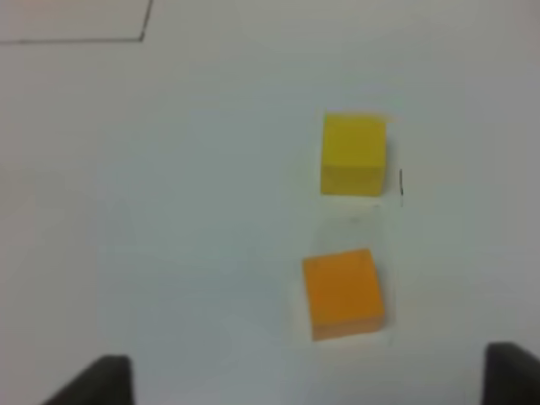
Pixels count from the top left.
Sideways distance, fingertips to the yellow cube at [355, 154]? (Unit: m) right: 0.050 meters
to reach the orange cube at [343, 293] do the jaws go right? yes
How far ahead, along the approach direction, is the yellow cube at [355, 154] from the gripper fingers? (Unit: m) 0.254 meters
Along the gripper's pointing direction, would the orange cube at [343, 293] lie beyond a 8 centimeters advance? yes
